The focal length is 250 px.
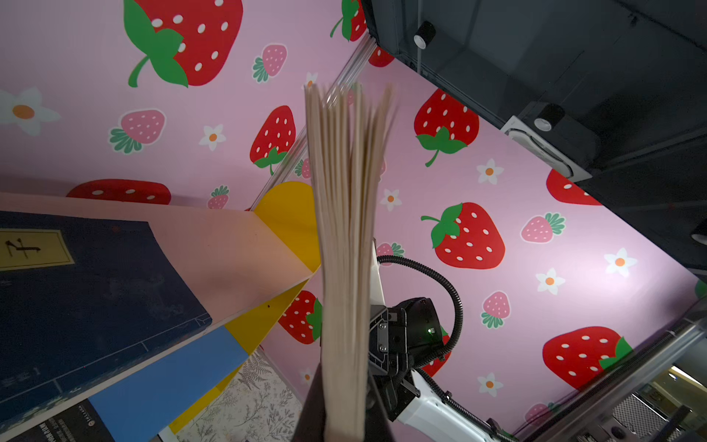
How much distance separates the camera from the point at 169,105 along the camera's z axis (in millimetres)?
453

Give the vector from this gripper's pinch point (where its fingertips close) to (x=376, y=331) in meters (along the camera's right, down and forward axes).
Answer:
(0.037, 0.050, 0.173)

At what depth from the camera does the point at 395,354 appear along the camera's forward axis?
0.28 meters

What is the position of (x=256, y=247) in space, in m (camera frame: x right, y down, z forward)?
(-0.163, 0.027, 0.464)

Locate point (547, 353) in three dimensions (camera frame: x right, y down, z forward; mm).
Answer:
(529, 293, 636)

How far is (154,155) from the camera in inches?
19.25

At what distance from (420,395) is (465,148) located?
1.896 ft

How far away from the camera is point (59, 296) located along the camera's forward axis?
6.66 inches

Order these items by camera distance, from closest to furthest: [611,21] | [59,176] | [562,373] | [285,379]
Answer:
[59,176] → [562,373] → [285,379] → [611,21]

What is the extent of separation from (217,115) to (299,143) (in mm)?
301

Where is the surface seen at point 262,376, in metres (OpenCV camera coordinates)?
(-0.249, 0.413, 0.759)

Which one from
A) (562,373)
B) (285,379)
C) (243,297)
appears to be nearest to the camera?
(243,297)

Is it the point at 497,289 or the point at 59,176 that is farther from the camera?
the point at 497,289

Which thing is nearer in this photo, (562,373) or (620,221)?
(620,221)

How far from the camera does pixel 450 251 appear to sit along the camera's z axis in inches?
27.10

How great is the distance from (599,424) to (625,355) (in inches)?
6.57

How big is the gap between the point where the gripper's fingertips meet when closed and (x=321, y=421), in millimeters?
25

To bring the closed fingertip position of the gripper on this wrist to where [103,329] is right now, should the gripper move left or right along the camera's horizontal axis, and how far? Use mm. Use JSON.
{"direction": "left", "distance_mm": 170}

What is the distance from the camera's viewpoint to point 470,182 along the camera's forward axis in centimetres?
66.8

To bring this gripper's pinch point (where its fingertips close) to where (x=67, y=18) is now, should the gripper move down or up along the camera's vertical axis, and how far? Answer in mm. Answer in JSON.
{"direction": "up", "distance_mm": 298}

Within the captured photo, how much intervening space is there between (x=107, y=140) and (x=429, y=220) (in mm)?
713

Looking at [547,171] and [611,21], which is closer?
[547,171]

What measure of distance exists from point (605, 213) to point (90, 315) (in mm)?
909

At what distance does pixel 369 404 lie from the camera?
7.3 centimetres

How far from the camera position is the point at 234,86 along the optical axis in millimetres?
522

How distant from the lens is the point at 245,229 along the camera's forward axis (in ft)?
1.59

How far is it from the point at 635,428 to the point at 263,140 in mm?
1129
